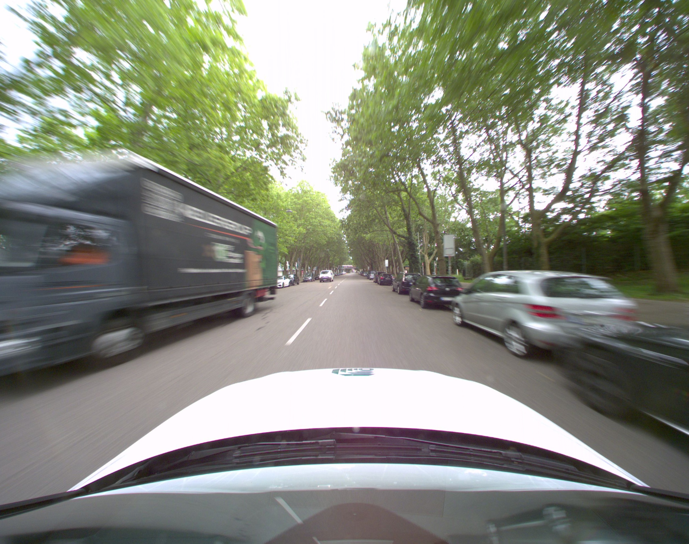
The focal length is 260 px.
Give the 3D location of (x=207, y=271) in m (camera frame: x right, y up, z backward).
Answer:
(-3.72, -0.03, -6.77)

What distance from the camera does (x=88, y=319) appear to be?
4110 mm

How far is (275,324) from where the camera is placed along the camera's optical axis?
7664mm

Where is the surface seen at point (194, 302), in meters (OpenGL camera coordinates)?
(-4.04, -0.83, -6.75)

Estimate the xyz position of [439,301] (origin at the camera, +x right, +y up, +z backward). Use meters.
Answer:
(3.66, -1.23, -10.50)

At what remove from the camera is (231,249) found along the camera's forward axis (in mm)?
8063

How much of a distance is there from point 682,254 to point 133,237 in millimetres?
25638

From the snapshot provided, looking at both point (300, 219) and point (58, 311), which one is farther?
point (300, 219)

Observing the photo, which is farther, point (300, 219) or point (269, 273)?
point (300, 219)

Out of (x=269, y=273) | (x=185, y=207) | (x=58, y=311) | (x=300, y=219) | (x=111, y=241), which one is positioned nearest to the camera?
(x=58, y=311)

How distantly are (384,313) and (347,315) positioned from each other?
53.7 inches

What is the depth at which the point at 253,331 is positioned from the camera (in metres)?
6.77

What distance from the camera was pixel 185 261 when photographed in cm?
598

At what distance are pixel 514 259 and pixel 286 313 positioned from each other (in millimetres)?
23637

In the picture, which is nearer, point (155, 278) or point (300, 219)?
point (155, 278)

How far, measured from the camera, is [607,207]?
18706 mm

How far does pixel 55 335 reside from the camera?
12.4 feet

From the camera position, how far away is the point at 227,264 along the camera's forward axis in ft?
25.6

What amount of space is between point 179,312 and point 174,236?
67.3 inches

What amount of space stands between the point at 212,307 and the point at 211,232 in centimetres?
205

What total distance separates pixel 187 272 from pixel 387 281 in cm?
2509

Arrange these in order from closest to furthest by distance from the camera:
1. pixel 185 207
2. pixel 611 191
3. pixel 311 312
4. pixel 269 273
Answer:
pixel 185 207
pixel 311 312
pixel 269 273
pixel 611 191

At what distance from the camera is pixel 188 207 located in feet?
20.3
